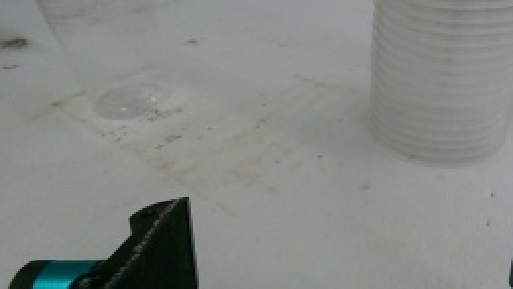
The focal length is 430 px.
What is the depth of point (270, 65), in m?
0.299
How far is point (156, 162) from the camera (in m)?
0.215
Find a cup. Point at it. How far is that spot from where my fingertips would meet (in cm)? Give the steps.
Where the fingertips would meet: pixel (341, 227), depth: about 11.2 cm
Cup: pixel (95, 0), depth: about 20.7 cm
Forward = object depth - fingertip depth = 20.7 - 11.2 = 9.5 cm
Right of the fingertips: about -11.2 cm
Down from the fingertips: about -10.4 cm
Straight-line distance = sqrt(forward^2 + right^2 + down^2) = sqrt(9.5^2 + (-11.2)^2 + (-10.4)^2) = 18.0 cm
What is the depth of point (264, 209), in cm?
18.5
